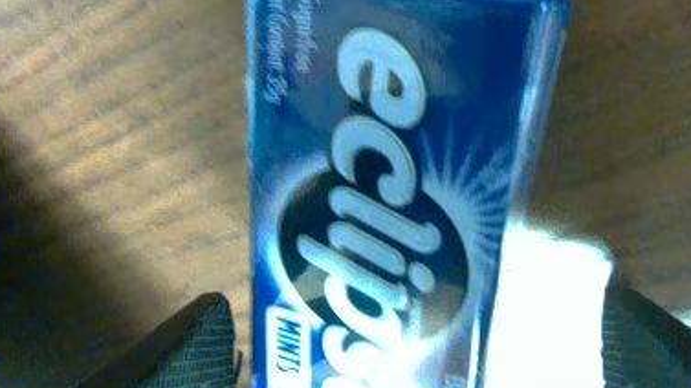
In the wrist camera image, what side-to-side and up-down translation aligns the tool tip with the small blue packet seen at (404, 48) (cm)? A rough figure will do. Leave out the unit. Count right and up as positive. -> +0, +5
